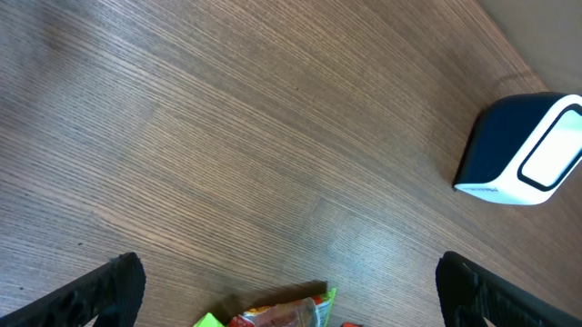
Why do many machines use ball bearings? Ball bearings reduce friction between moving parts so they turn more smoothly.
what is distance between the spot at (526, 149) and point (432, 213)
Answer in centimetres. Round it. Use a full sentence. The spot at (526, 149) and point (432, 213) sit about 11 cm from each other.
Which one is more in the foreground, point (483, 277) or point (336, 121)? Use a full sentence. Between point (483, 277) and point (336, 121), the one more in the foreground is point (483, 277).
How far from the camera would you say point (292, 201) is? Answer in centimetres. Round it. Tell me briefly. From the lens, point (292, 201) is about 28 cm away.
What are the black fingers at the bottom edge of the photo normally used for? Gripping and picking up objects
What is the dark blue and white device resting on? It is resting on a brown wood-grain surface.
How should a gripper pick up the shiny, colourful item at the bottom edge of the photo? Grip it gently, since its shiny wrapping looks thin and could crush or tear.
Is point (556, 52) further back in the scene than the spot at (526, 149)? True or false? True
